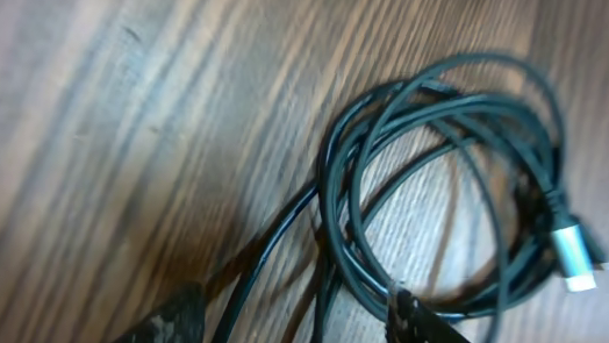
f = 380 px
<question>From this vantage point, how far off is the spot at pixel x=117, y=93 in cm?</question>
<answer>12.2 centimetres</answer>
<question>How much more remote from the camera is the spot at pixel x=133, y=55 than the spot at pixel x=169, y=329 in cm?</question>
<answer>5.3 centimetres</answer>
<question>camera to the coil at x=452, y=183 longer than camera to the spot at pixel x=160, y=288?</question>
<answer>yep</answer>
